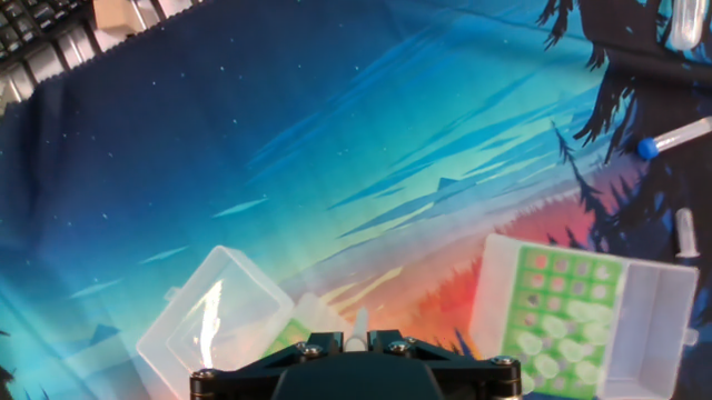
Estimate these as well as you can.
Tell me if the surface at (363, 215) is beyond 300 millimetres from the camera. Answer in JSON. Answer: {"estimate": true}
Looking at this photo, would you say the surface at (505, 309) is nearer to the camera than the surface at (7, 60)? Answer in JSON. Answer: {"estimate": true}
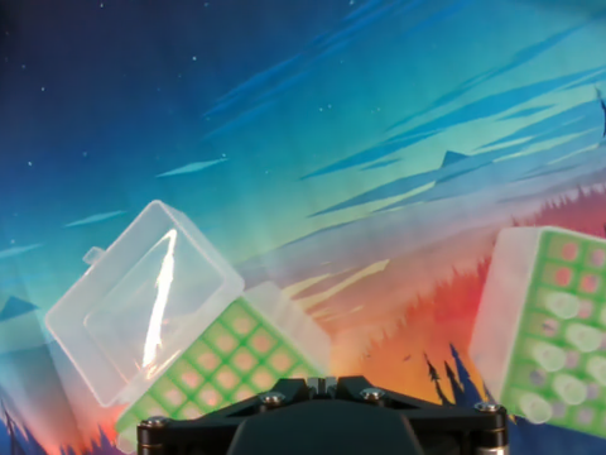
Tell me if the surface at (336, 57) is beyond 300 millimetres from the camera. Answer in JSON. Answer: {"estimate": true}
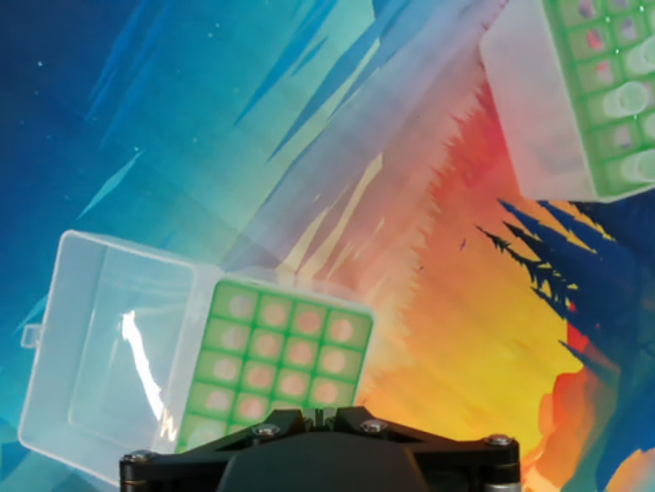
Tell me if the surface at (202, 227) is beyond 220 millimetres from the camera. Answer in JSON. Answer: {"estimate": true}
